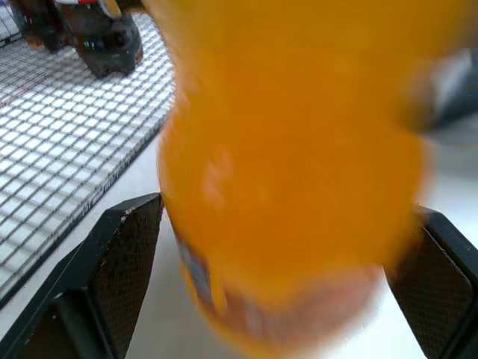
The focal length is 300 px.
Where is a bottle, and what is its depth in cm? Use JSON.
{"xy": [108, 44], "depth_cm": 25.9}
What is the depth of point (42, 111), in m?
0.255
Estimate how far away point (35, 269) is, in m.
0.156
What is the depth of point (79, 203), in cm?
18.5
